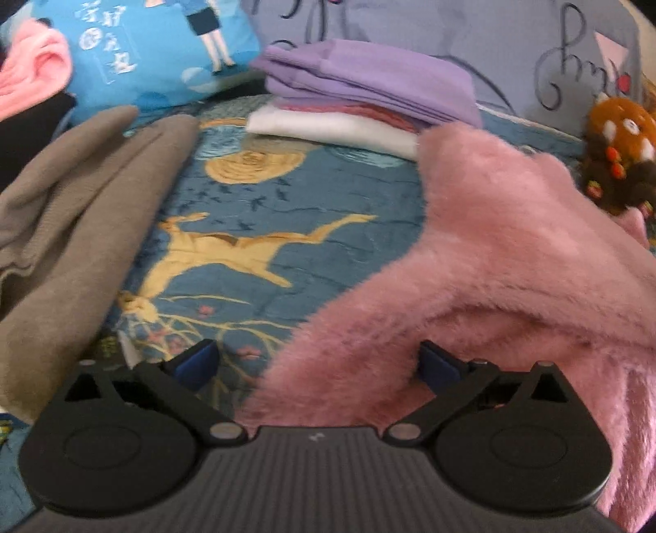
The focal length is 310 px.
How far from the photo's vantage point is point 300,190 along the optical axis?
0.797 ft

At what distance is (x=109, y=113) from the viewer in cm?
22.7

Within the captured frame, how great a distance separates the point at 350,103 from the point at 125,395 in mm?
298

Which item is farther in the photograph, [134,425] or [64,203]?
[64,203]

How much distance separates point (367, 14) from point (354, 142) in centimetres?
28.7

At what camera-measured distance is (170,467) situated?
4.4 centimetres

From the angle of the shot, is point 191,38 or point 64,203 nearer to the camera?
point 64,203

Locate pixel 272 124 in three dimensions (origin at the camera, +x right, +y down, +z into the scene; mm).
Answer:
(-47, -146, 283)

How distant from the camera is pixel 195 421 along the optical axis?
0.204 ft

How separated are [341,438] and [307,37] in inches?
20.69

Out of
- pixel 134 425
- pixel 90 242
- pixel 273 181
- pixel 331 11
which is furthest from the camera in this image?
pixel 331 11

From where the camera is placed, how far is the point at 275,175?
25.8 cm

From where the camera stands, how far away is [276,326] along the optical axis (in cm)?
16.1

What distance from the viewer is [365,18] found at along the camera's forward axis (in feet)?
1.150

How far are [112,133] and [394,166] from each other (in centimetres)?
28.2

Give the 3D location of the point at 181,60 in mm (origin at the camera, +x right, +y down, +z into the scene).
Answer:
(-185, -282, 309)

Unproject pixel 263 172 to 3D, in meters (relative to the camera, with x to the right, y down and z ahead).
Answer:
(-0.048, -0.085, 0.260)

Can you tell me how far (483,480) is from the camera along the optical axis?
4.0 centimetres

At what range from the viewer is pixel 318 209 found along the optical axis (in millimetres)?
226

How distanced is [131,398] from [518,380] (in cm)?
12.1

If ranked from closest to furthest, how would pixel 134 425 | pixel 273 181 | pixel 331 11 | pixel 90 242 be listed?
pixel 134 425
pixel 90 242
pixel 273 181
pixel 331 11

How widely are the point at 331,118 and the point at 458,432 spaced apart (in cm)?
28.2

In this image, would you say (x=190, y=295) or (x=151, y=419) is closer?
(x=151, y=419)
